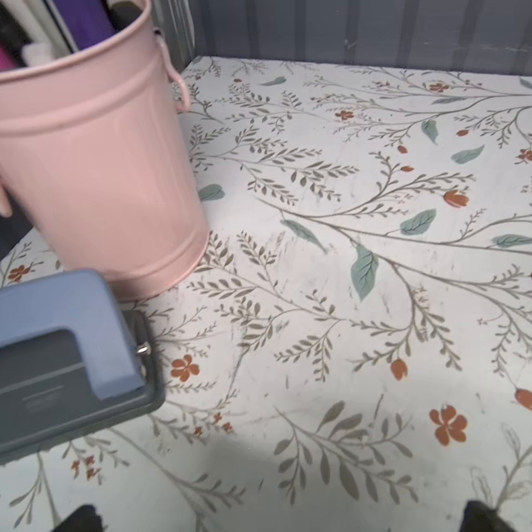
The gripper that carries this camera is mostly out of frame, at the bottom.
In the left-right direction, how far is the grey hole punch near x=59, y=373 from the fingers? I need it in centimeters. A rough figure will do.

10 cm to the left or so.

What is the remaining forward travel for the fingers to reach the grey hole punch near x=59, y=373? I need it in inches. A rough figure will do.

Approx. 3 in.

